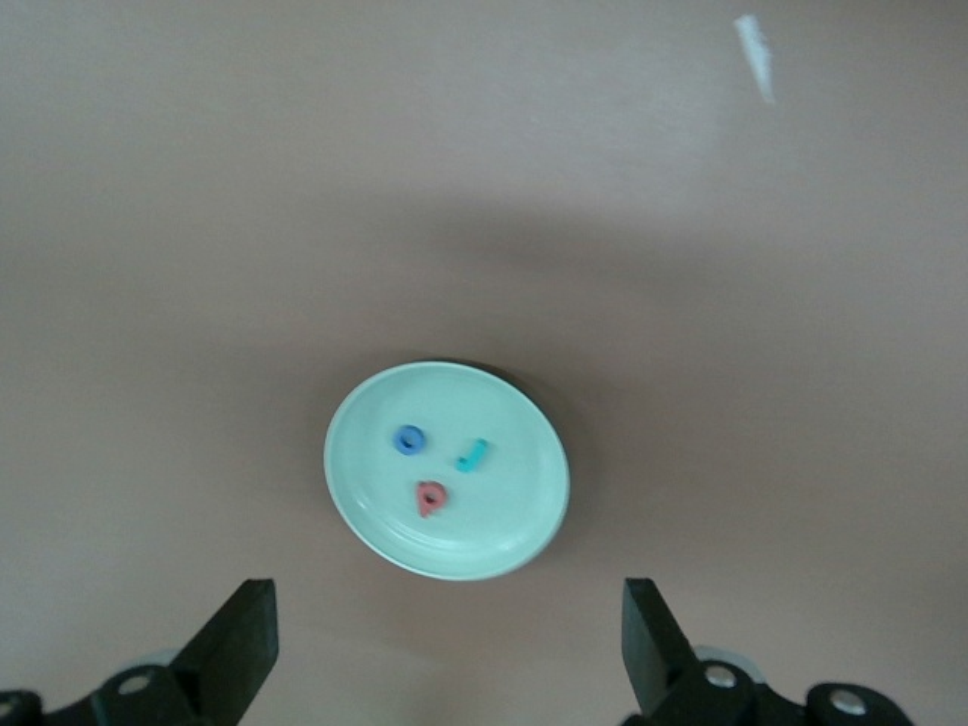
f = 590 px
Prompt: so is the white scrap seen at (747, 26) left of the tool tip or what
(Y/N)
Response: N

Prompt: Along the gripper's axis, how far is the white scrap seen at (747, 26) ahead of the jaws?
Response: 21.9 centimetres

